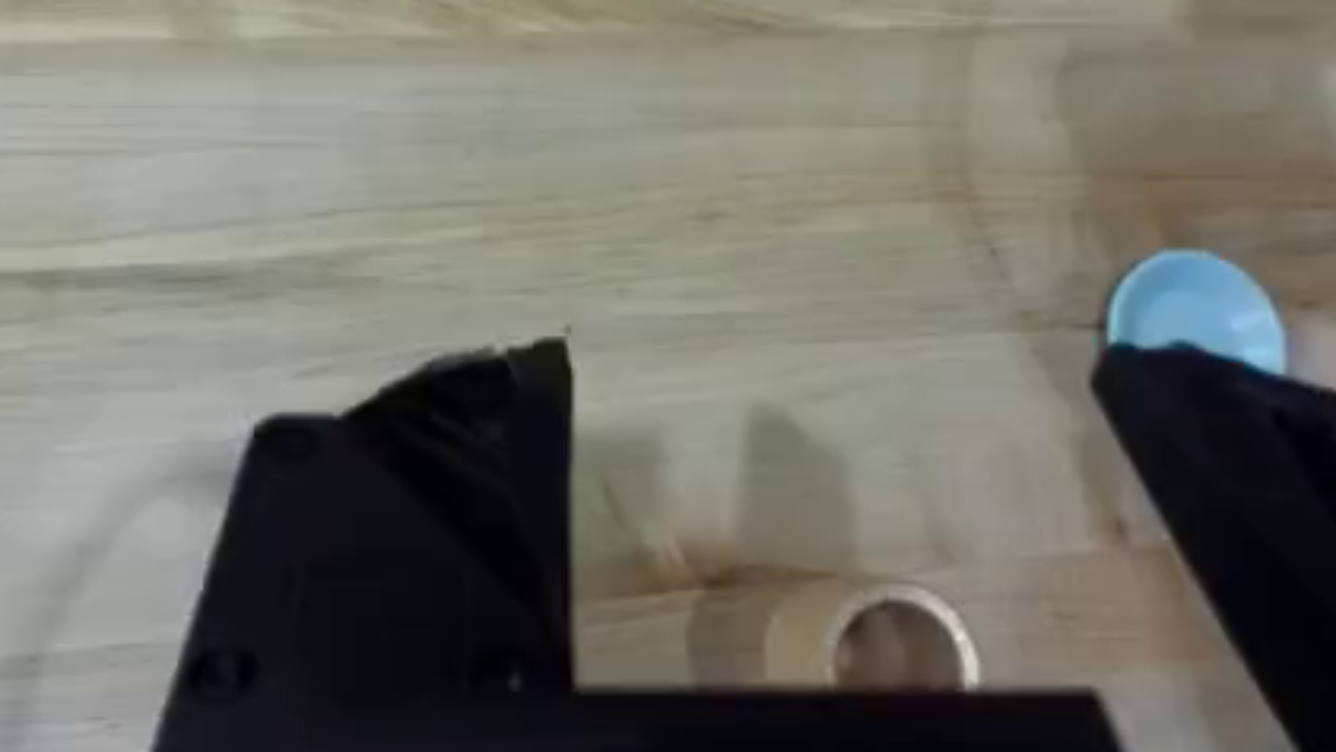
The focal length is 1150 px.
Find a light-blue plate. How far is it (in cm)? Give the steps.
Position in the image: (1188, 299)
Opposite edges: (1118, 289), (1280, 320)
Apparent span = sqrt((1280 - 1118)^2 + (320 - 289)^2) = 165 px
Physical span: about 7.2 cm
Depth = focal length * physical span / apparent span = 1150 * 7.2 / 165 = 50.2 cm
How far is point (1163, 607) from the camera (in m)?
0.46
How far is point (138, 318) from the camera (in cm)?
43.3
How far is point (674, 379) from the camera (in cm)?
45.6
